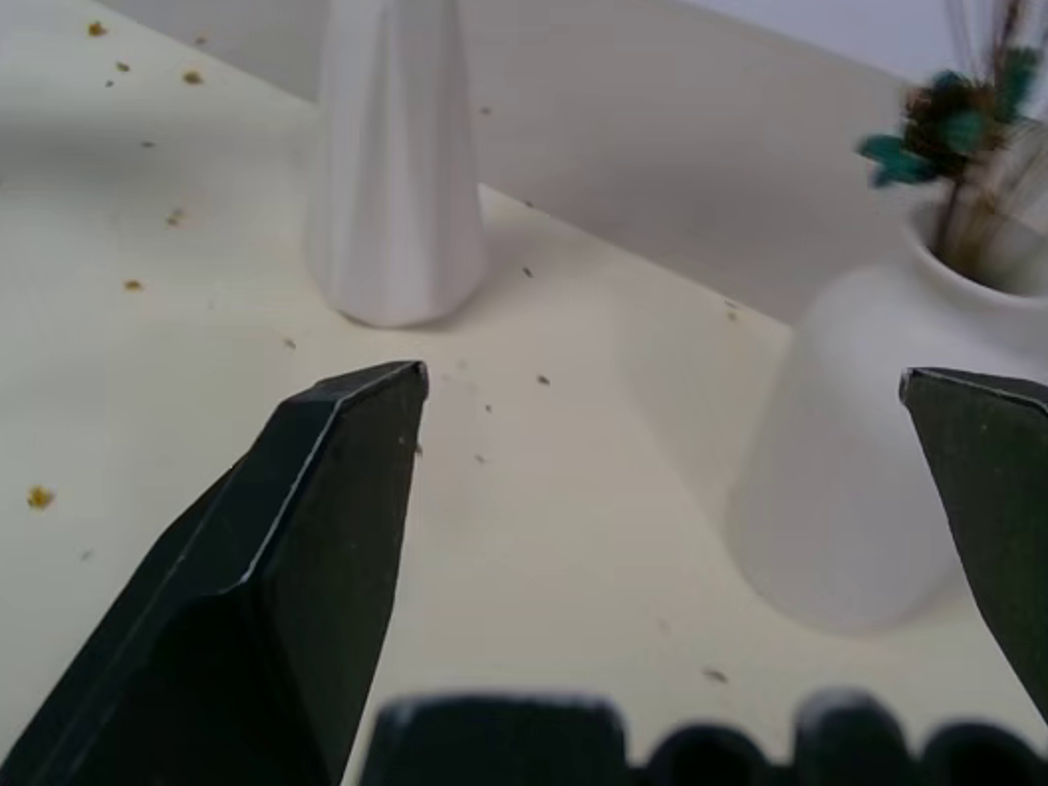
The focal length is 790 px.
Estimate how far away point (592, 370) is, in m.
0.360
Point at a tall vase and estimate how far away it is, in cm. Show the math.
Location: (395, 235)
Opposite edges: (319, 147), (471, 130)
Size in the image = √((471 - 319)² + (147 - 130)²) = 153 px
True size ≈ 6.0 cm
Distance = focal length · true size / size in the image = 790 · 6.0 / 153 = 31.0 cm
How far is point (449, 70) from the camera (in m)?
0.299
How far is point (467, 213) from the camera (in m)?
0.340
